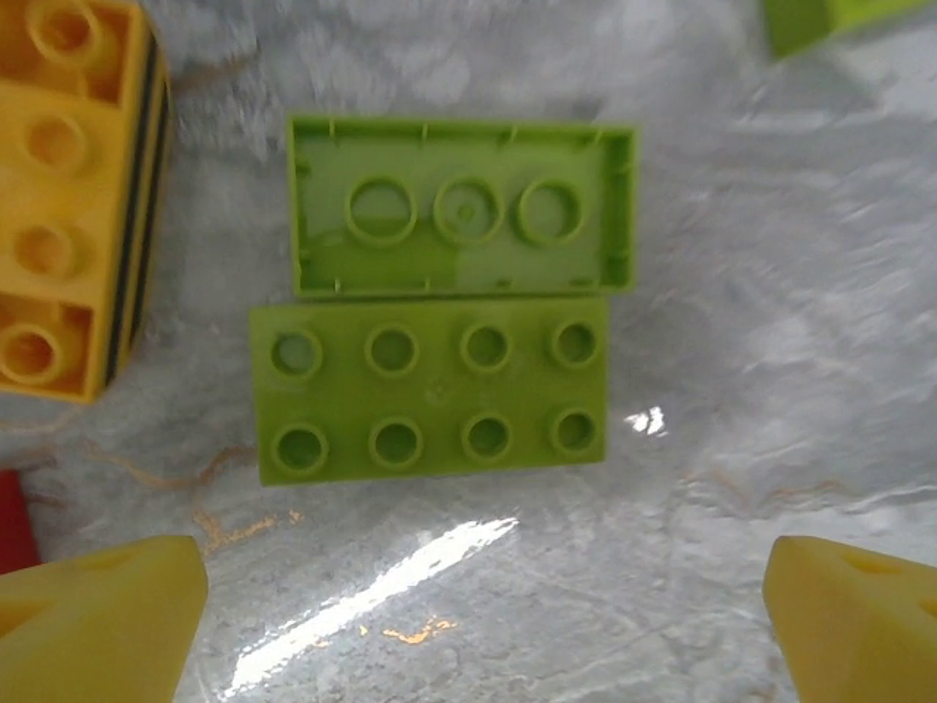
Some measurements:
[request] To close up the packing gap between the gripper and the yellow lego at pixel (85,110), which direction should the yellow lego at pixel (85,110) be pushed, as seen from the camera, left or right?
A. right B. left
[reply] A
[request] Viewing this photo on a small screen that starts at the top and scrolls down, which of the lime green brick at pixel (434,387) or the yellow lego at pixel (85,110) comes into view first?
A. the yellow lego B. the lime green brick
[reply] A
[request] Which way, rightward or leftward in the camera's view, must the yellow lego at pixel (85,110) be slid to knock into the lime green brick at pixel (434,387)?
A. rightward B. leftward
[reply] A
